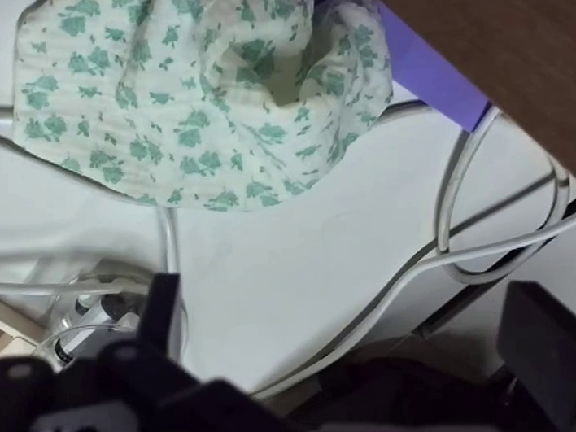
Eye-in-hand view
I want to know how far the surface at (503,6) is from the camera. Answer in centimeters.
The surface at (503,6) lies at roughly 26 cm from the camera.
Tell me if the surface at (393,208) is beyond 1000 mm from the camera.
no
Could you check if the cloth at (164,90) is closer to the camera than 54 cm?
yes
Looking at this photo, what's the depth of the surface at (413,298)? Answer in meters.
The range from the camera to the surface at (413,298) is 0.55 m.
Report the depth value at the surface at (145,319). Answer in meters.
Along the camera's viewing axis, the surface at (145,319) is 0.13 m out.
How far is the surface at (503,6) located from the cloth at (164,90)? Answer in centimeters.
The 3D distance between the surface at (503,6) and the cloth at (164,90) comes to 21 cm.
